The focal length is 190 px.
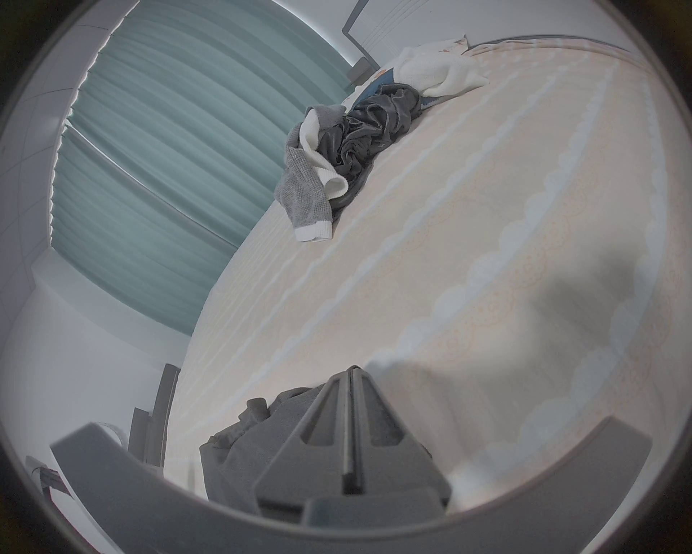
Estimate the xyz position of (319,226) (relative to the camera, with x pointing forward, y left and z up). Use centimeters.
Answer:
(24.7, 3.5, 6.9)

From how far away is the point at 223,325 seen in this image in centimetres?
44.4

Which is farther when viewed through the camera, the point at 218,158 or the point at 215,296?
the point at 218,158

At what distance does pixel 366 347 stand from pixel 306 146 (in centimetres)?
25.7

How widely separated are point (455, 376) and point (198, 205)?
71.57 inches

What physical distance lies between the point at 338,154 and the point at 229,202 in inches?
57.35

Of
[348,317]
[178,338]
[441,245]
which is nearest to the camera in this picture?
[441,245]

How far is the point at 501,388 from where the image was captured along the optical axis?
60 millimetres

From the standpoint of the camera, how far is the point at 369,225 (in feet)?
0.635

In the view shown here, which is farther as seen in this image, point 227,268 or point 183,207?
point 183,207

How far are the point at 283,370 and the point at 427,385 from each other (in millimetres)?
143

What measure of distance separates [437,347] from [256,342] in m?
0.244

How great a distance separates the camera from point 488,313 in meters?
0.081

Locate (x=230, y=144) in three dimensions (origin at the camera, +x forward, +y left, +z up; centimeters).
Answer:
(104.3, 83.3, 95.8)

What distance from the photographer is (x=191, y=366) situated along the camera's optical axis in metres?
0.583

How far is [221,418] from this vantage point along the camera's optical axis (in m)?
0.218

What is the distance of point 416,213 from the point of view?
0.153 metres

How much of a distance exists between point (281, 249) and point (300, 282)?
16.8 centimetres

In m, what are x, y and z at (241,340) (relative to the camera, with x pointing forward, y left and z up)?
(0.293, 0.183, -0.111)

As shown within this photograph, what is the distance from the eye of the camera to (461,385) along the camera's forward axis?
0.241 ft

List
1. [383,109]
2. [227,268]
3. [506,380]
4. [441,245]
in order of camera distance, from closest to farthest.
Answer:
[506,380] < [441,245] < [383,109] < [227,268]

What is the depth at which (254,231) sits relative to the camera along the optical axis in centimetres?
95.6

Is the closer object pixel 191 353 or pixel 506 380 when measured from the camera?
pixel 506 380
